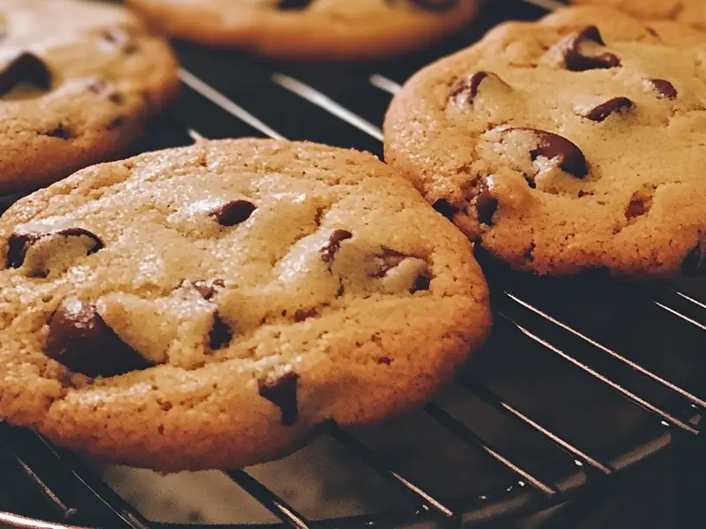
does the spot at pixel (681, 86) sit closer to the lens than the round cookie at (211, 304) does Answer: no
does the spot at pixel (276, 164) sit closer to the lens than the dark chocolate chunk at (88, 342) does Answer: no
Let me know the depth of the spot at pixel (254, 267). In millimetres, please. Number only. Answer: 250
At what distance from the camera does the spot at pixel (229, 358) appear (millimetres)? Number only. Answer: 237
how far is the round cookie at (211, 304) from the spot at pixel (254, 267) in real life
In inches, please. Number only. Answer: 0.4
